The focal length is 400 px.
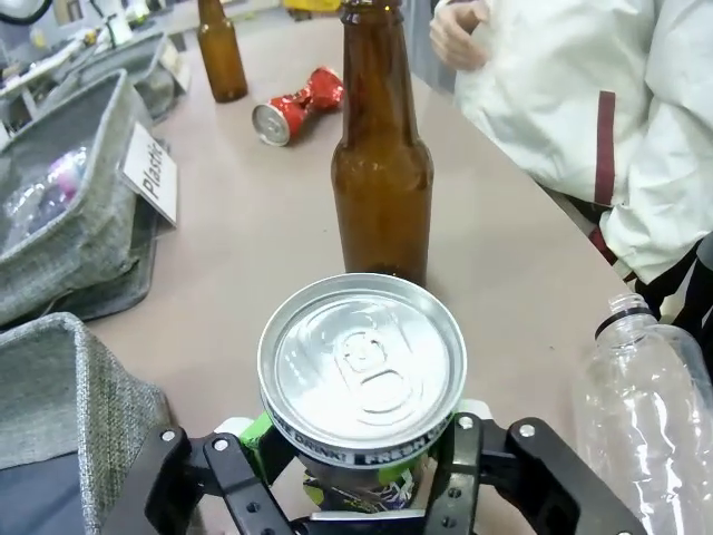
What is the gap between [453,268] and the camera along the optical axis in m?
0.29

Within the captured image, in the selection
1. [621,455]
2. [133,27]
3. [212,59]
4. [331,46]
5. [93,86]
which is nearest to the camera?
[621,455]

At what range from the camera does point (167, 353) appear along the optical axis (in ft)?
0.86

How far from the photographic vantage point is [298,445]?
0.10m

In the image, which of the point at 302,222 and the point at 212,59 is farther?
the point at 212,59

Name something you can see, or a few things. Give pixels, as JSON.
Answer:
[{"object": "clear plastic bottle", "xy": [651, 406]}]

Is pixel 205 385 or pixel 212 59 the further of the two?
pixel 212 59

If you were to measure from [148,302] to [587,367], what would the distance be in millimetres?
326

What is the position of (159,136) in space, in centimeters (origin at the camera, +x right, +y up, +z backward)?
(-27.2, 19.0, -48.7)

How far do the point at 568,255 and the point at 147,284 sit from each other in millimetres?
342

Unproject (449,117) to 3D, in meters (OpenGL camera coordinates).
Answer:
(0.107, 0.184, -0.440)

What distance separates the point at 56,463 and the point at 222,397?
13.7 centimetres

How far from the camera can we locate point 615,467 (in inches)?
7.18

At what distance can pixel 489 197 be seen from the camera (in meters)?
0.34

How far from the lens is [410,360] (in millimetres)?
106

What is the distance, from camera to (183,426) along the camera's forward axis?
0.740ft

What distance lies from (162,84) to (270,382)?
55.9 cm

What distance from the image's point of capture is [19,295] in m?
0.24
